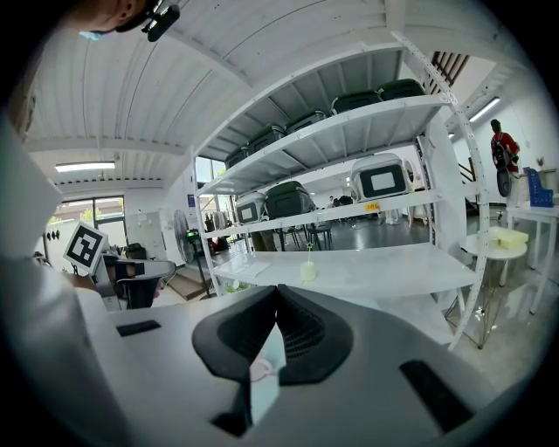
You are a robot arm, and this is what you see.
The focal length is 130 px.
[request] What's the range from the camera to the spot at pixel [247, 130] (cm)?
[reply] 107.3 cm
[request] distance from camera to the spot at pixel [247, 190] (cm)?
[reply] 162.1 cm
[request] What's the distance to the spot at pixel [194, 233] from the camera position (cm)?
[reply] 166.2 cm
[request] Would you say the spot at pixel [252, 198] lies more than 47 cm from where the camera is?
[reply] yes
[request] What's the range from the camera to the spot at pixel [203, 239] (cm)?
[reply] 120.9 cm
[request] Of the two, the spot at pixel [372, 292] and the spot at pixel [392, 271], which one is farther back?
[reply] the spot at pixel [392, 271]
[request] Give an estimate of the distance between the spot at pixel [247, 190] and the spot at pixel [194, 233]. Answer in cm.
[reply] 97.3 cm
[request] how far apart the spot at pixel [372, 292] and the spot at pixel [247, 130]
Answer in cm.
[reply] 151.1 cm
